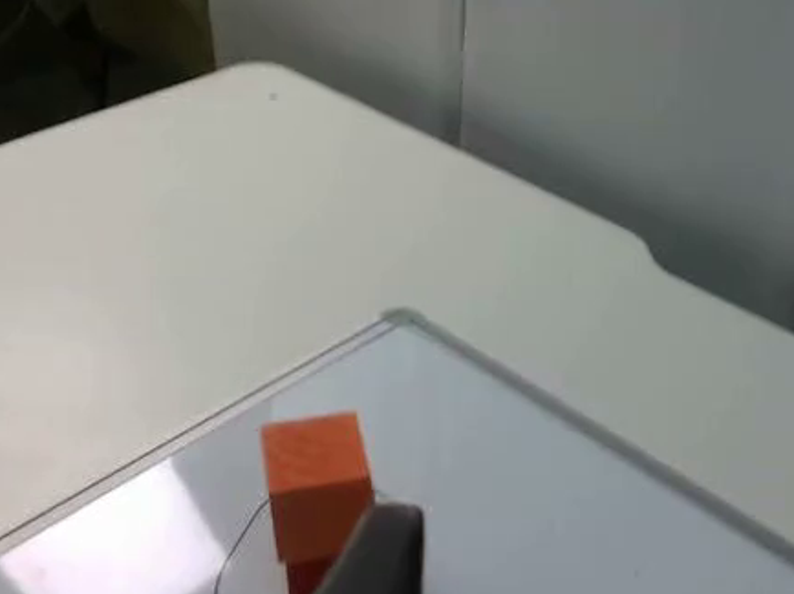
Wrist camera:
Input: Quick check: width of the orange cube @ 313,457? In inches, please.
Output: Roughly 1.9 inches.
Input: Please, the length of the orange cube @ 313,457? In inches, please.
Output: Best guess, 2.7 inches.
